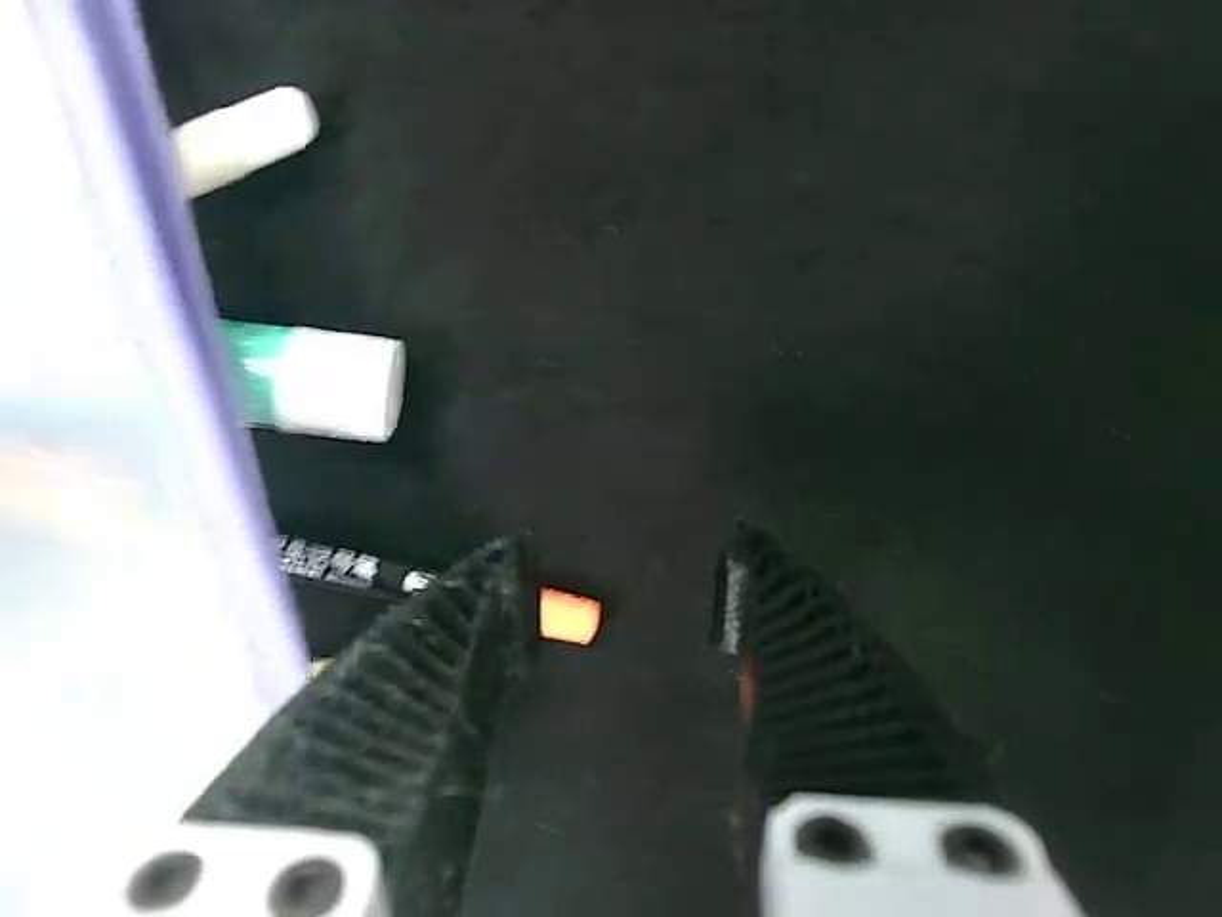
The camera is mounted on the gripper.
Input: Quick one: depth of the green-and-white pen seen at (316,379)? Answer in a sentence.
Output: Relative to the camera, the green-and-white pen seen at (316,379) sits at a depth of 17.6 cm.
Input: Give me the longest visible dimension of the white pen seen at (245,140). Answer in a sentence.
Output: The physical length of the white pen seen at (245,140) comes to roughly 2.9 cm.
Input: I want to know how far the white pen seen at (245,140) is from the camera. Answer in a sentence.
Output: From where the picture was taken, the white pen seen at (245,140) is about 17.2 cm away.
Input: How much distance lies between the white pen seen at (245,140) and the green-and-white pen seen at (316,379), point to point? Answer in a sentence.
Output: The actual distance between the white pen seen at (245,140) and the green-and-white pen seen at (316,379) is close to 4.9 cm.
